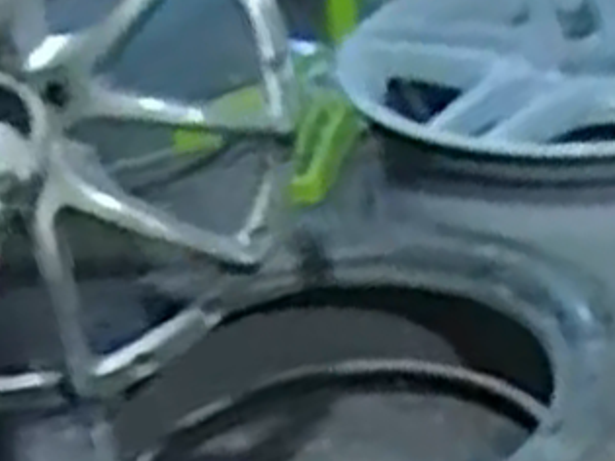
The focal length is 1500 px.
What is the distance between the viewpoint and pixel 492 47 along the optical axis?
162.2 centimetres

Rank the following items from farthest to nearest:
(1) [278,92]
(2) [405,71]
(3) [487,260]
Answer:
(2) [405,71], (3) [487,260], (1) [278,92]

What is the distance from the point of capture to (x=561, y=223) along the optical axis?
1401 millimetres

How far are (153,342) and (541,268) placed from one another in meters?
0.34

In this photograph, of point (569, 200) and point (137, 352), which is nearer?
point (137, 352)

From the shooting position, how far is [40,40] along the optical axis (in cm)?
121.3

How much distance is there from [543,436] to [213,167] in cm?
93.9

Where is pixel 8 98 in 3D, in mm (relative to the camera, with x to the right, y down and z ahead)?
(-214, -95, 1110)

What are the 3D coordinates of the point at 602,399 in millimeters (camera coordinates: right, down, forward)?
(209, 120, 1052)

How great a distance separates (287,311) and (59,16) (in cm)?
36.7

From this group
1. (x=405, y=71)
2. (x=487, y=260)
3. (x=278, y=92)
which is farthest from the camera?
(x=405, y=71)

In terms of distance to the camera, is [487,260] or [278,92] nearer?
[278,92]

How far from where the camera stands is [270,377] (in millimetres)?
1432

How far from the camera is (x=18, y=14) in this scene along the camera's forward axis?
1.17 metres

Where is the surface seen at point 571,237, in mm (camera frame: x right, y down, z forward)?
(249, 7, 1404)

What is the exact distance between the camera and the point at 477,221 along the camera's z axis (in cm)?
139.9

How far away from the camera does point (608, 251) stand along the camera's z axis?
1417 millimetres

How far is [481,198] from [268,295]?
0.22 metres

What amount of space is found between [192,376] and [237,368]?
4.3 cm

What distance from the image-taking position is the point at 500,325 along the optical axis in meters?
1.41

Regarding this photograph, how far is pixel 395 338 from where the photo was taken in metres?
1.43

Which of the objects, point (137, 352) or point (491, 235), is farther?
point (491, 235)
